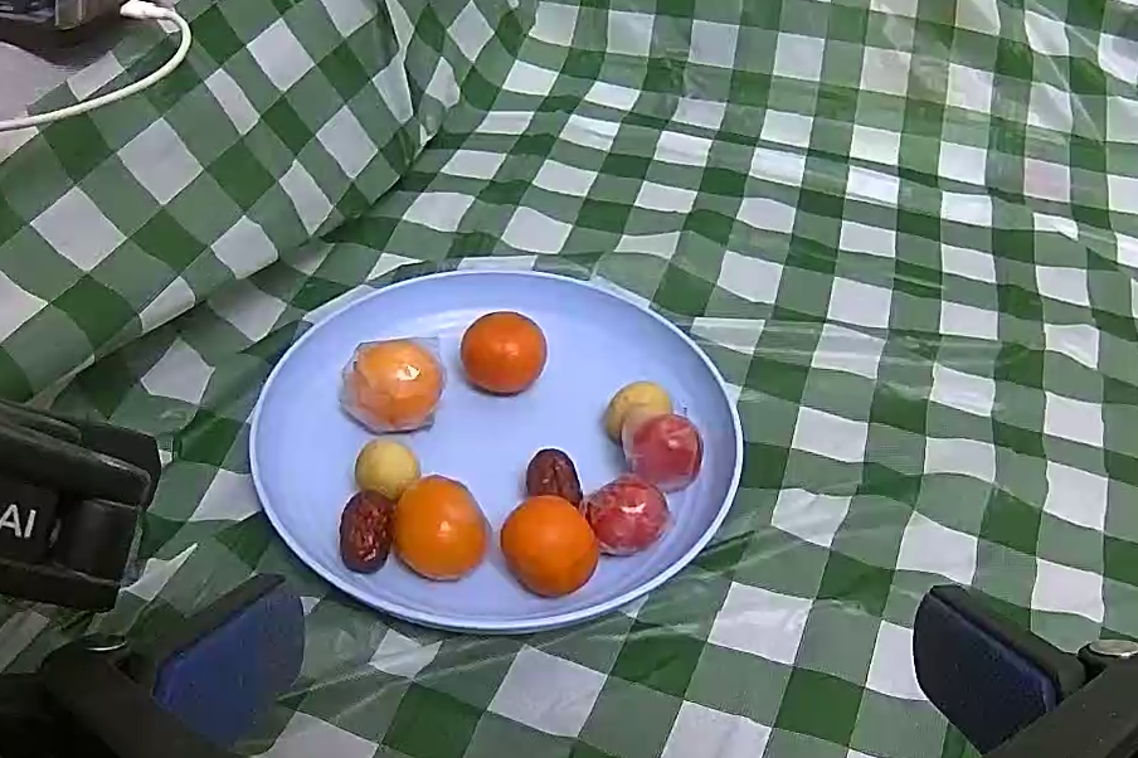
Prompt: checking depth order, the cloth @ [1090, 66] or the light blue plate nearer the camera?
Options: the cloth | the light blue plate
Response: the light blue plate

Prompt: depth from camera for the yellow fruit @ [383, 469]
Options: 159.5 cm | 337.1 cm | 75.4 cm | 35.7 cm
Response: 35.7 cm

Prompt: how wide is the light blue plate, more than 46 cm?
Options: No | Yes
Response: No

